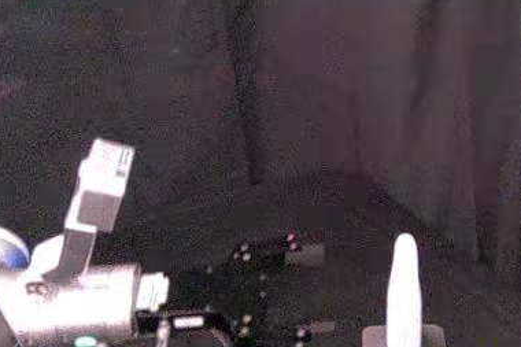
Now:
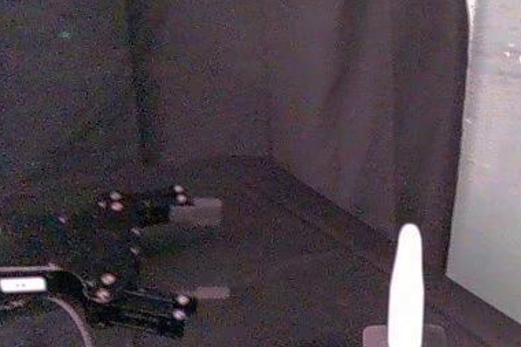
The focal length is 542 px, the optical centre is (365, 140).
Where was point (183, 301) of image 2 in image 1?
[301, 334]
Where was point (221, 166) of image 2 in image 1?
[315, 181]
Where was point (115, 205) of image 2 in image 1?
[245, 255]
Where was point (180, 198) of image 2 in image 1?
[292, 245]
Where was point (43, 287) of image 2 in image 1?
[202, 323]
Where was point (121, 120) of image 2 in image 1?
[230, 146]
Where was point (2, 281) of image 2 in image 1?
[175, 320]
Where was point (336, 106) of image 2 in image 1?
[416, 120]
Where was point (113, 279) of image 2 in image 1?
[250, 318]
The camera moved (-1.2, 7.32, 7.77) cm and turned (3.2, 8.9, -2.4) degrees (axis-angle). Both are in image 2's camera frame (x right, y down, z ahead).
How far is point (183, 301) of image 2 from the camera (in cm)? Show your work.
Match in image 1: (301, 334)
Lens distortion: small
Corrected for the turn = (301, 334) rotated by (-3.2, -8.9, 2.4) degrees = (202, 371)
Shift in y = 371 − 301 = 70 px
Pixels from centre = 371 − 140 = 231 px
Depth = (focal length × move down − pixels from centre × move ahead) ÷ shift = (542 × 7.32 − 231 × 7.77) ÷ 70 = (3967.44 − 1794.87) ÷ 70 = 2172.57 ÷ 70 = 31.0 cm
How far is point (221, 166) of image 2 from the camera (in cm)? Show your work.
Match in image 1: (315, 181)
Lens distortion: small
Corrected for the turn = (315, 181) rotated by (-3.2, -8.9, 2.4) degrees = (225, 209)
Shift in y = 209 − 166 = 43 px
Pixels from centre = 209 − 140 = 69 px
Depth = (focal length × move down − pixels from centre × move ahead) ÷ shift = (542 × 7.32 − 69 × 7.77) ÷ 43 = (3967.44 − 536.13) ÷ 43 = 3431.31 ÷ 43 = 79.8 cm
